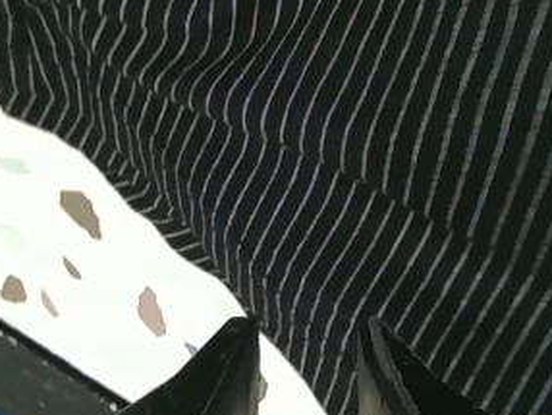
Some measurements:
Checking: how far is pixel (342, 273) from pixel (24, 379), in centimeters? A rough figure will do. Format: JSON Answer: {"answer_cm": 20}
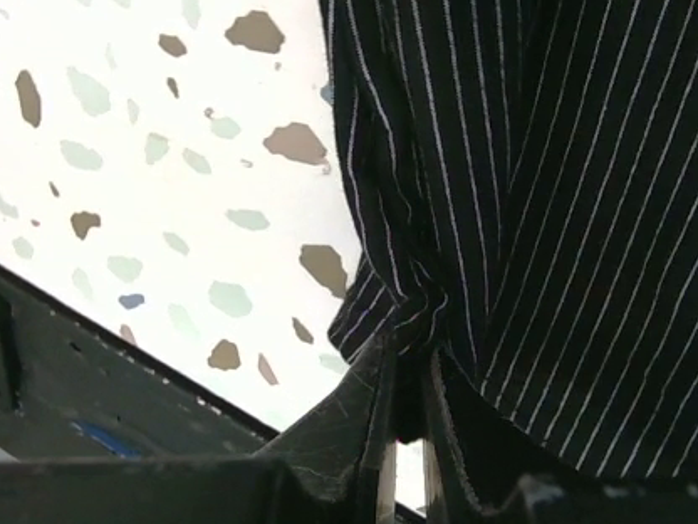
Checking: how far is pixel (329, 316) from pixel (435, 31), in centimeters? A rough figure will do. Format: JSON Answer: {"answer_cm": 10}
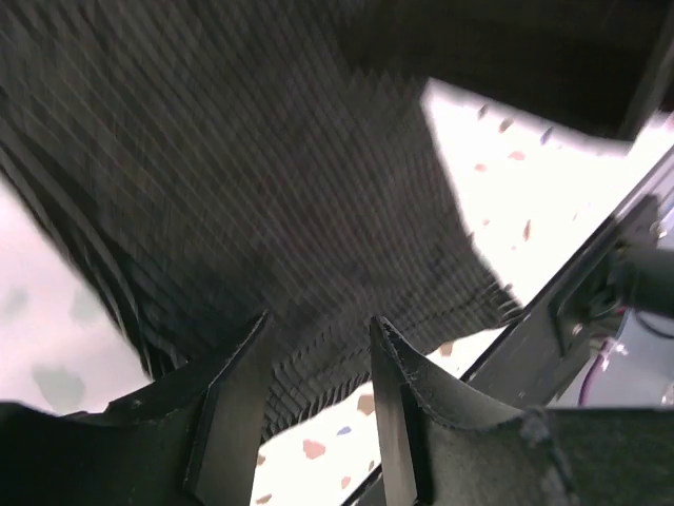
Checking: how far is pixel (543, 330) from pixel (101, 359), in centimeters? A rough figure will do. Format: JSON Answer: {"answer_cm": 33}
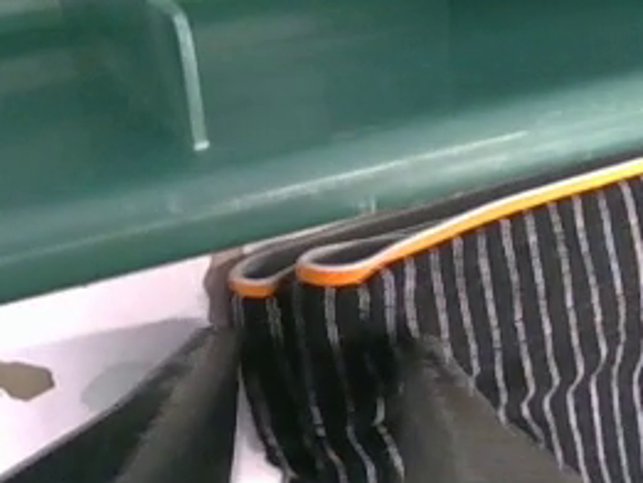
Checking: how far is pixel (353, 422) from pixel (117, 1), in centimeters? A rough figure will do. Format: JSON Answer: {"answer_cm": 9}
